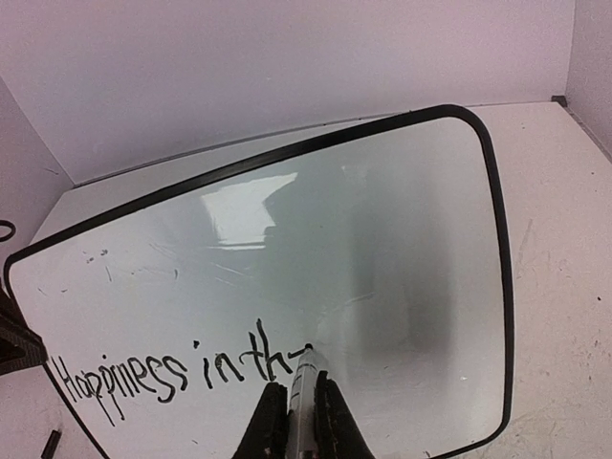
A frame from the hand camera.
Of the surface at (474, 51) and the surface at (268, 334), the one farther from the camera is the surface at (474, 51).
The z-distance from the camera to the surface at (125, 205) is 14.6cm.
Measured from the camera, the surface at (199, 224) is 14.7cm away.
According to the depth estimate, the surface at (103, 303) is 15.8cm from the camera.
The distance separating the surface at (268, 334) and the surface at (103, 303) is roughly 9.3cm.
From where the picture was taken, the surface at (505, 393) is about 15.6cm away.
